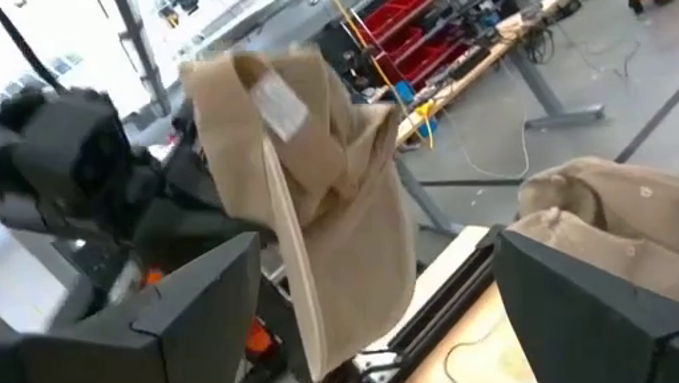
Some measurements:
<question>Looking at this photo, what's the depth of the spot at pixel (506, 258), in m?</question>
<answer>0.100</answer>
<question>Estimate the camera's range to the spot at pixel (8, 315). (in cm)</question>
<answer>453.5</answer>
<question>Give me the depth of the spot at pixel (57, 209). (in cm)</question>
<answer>25.7</answer>
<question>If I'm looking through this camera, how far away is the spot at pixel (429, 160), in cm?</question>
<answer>409.6</answer>
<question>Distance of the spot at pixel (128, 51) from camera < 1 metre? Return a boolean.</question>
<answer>false</answer>
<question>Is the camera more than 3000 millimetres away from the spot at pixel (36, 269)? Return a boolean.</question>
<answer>true</answer>
